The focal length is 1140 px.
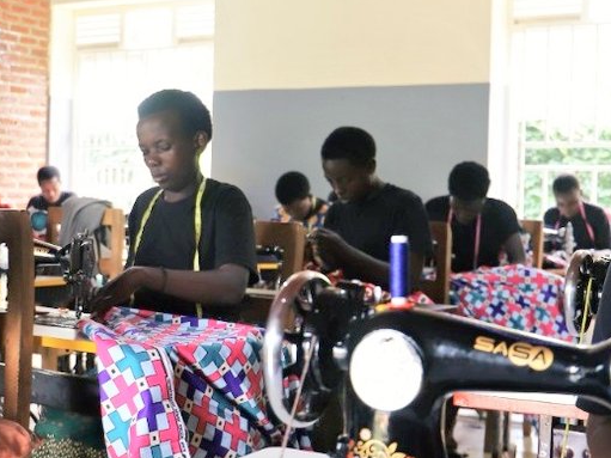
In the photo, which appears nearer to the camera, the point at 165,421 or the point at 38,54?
the point at 165,421

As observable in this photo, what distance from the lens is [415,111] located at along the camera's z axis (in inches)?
313

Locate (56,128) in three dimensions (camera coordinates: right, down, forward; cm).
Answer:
(-210, -84, 968)

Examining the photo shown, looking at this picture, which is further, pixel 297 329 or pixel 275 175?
pixel 275 175

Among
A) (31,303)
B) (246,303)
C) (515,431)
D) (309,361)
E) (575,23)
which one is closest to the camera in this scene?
(309,361)

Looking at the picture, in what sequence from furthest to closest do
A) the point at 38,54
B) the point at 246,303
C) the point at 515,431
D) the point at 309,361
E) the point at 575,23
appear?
the point at 38,54
the point at 575,23
the point at 515,431
the point at 246,303
the point at 309,361

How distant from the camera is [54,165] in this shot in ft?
31.7

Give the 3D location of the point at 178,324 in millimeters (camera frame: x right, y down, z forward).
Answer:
(-323, 244, 2890)

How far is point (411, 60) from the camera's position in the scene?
7987 mm

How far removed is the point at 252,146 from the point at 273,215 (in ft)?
1.93

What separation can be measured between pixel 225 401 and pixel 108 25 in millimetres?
7470

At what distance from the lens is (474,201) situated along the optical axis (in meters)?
5.51

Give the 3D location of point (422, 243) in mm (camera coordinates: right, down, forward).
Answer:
(433, 53, 4191)

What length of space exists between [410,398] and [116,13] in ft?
28.9

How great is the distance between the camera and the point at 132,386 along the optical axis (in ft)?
8.24

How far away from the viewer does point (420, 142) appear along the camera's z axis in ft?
26.2

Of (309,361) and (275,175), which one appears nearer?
(309,361)

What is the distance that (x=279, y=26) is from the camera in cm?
855

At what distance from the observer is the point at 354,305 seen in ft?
4.35

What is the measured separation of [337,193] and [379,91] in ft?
12.4

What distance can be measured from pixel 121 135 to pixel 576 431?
6.77 m

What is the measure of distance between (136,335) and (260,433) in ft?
1.25

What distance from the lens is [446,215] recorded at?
6.07m
